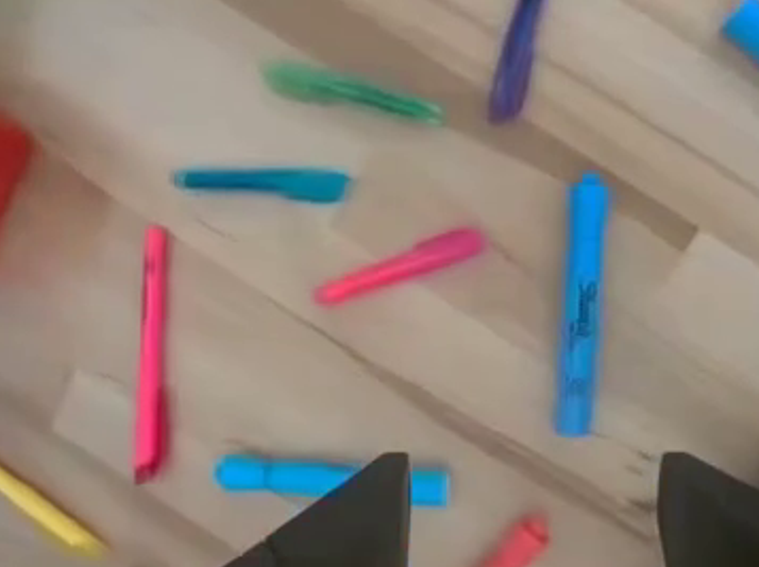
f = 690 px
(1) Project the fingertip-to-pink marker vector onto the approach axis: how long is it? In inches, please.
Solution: 9.2 inches
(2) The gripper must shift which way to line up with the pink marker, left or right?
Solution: Left
